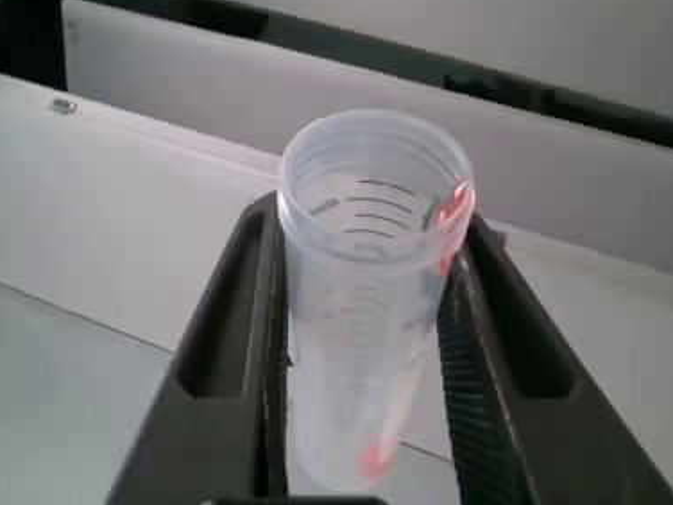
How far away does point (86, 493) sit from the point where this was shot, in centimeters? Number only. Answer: 101.1
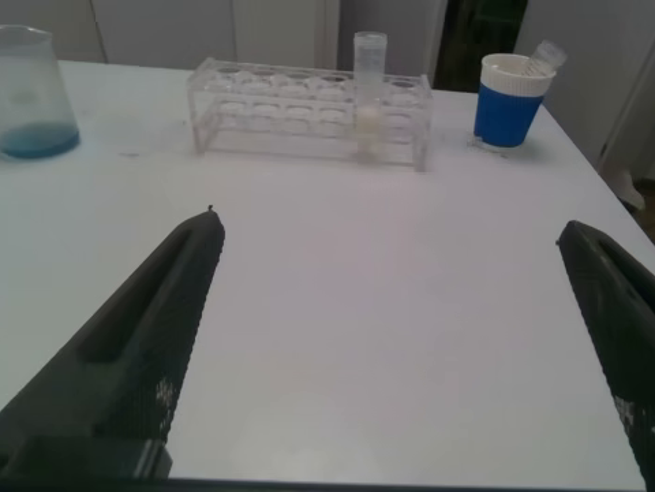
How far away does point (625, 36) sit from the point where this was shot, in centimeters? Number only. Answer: 127.9
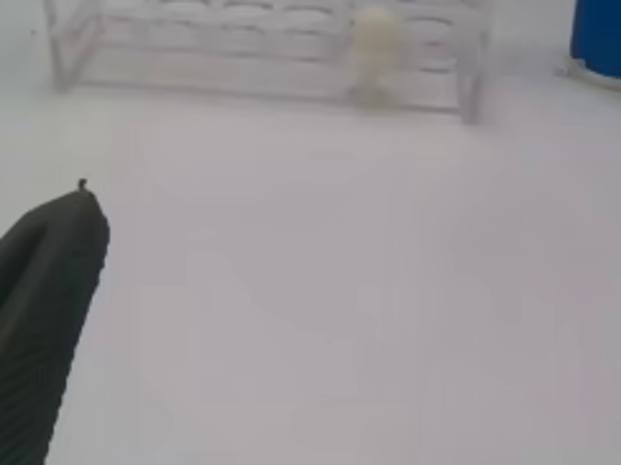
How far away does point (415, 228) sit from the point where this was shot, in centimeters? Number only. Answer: 38.2
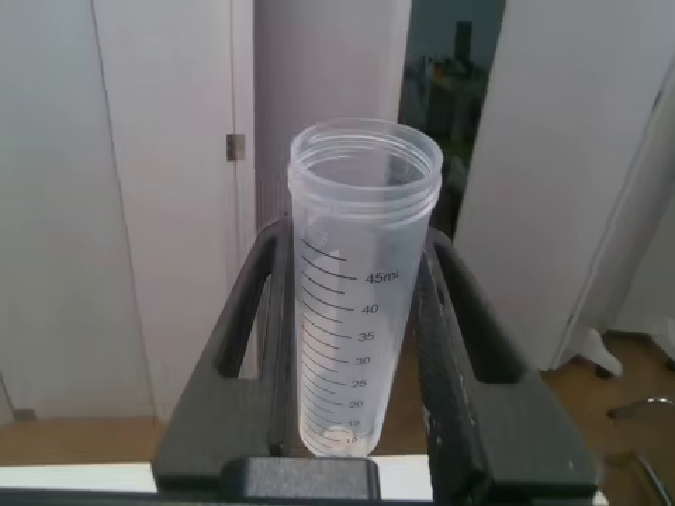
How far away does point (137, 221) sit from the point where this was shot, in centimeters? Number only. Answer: 99.2
